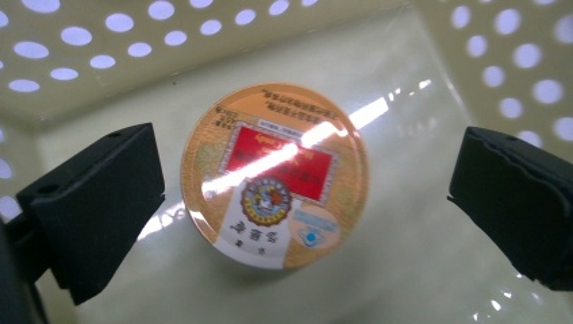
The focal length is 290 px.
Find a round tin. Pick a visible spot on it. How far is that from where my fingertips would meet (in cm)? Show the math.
Where the fingertips would meet: pixel (299, 149), depth ≈ 10.8 cm
Round tin: pixel (275, 170), depth ≈ 10.7 cm
Forward = object depth - fingertip depth = 10.7 - 10.8 = -0.1 cm
Right of the fingertips ≈ -0.9 cm
Down from the fingertips ≈ 0.8 cm
Total distance = sqrt(forward^2 + right^2 + down^2) = sqrt((-0.1)^2 + (-0.9)^2 + 0.8^2) = 1.2 cm
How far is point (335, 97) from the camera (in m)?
0.138
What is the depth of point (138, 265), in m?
0.120
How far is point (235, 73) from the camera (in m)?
0.138
